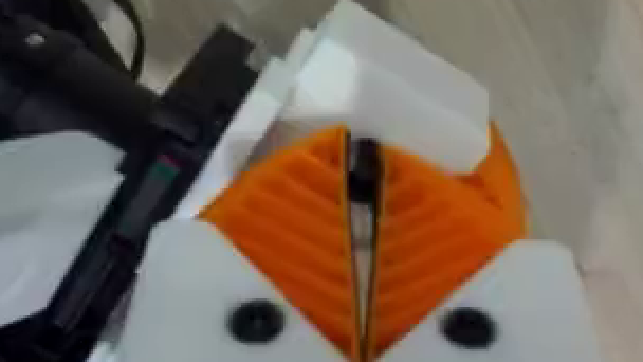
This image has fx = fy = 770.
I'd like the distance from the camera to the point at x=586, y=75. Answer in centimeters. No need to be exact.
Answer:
It's 37 centimeters away.
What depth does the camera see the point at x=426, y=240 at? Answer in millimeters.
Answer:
The depth is 142 millimeters.
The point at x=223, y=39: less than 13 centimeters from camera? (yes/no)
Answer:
No
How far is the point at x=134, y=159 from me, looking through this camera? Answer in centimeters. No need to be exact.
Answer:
20 centimeters or so.
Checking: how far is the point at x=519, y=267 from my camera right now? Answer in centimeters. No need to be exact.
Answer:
That's 13 centimeters.
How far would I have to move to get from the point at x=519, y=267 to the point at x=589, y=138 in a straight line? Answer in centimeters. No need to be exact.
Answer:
They're about 27 centimeters apart.
